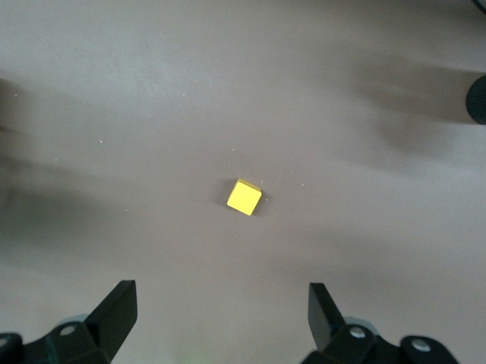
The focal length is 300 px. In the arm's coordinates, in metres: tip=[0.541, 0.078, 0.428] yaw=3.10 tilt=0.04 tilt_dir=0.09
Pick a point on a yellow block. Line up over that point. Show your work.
Yellow block: at (245, 195)
Spot straight below the gripper: (244, 190)
Offset right in the image ≈ 0.002 m
Offset up in the image ≈ -0.010 m
Image right, in the arm's axes = (cos(yaw), sin(yaw)) = (cos(3.10), sin(3.10)) = (-0.999, 0.042)
Image up, in the arm's axes = (-sin(yaw), cos(yaw)) = (-0.042, -0.999)
Move = offset right × image right + offset up × image up = 0.002 × (-0.999, 0.042) + (-0.010) × (-0.042, -0.999) = (-0.002, 0.010) m
Target = tip + move = (0.541, 0.078) + (-0.002, 0.010) = (0.539, 0.088) m
Length of the move = √((-0.002)² + 0.010²) = 0.010 m
Lined up before moving (within 0.02 m)? 0.010 < 0.02, so yes
